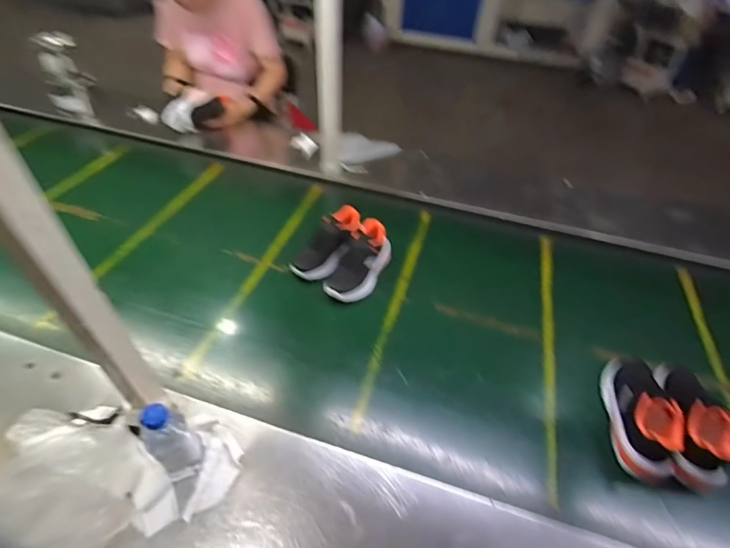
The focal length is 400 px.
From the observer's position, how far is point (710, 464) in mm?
646

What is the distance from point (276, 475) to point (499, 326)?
535mm

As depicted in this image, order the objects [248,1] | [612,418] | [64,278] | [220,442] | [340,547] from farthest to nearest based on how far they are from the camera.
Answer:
[248,1]
[612,418]
[220,442]
[340,547]
[64,278]

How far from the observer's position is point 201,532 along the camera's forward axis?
0.581m

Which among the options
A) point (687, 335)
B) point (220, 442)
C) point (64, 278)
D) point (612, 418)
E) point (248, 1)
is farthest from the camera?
point (248, 1)

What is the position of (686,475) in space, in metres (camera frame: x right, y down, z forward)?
(0.536, 0.336, 0.668)

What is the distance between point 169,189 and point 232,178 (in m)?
0.287

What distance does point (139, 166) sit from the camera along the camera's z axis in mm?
1361

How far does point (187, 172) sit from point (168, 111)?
0.653 ft

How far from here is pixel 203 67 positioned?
1.431 m

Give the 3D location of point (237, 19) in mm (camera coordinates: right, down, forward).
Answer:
(-420, -836, 1319)

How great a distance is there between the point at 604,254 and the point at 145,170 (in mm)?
1481

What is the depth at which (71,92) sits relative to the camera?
1.338m

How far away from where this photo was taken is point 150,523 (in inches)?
22.94

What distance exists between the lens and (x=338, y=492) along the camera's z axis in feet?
2.042

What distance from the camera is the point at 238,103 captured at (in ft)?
4.626

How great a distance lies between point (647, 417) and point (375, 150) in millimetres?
1014

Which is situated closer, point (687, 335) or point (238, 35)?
point (687, 335)

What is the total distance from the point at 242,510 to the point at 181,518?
87 millimetres

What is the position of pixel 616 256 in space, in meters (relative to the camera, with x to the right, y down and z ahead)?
(0.708, -0.049, 1.125)

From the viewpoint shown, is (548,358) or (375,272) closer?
(548,358)

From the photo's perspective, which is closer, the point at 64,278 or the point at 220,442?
the point at 64,278

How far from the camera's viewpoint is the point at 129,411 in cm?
64.4
